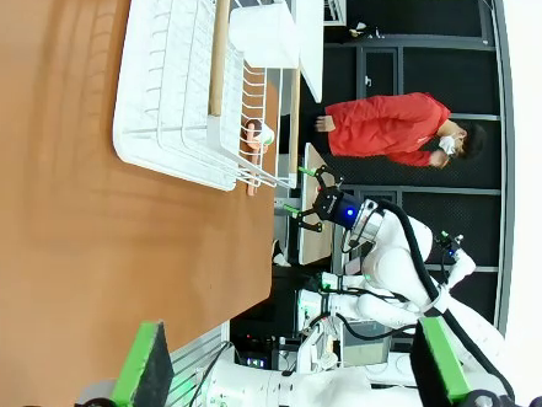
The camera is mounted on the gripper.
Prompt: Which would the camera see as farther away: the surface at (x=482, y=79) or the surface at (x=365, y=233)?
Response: the surface at (x=482, y=79)

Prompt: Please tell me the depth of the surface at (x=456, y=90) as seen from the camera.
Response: 299 centimeters

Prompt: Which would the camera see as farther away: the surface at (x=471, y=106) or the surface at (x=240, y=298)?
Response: the surface at (x=471, y=106)

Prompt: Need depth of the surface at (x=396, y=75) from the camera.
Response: 311 centimeters

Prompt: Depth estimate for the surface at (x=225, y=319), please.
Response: 89 centimeters

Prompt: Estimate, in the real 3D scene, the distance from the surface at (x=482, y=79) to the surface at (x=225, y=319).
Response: 287 centimeters

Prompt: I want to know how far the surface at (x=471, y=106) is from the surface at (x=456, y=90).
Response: 16 centimeters

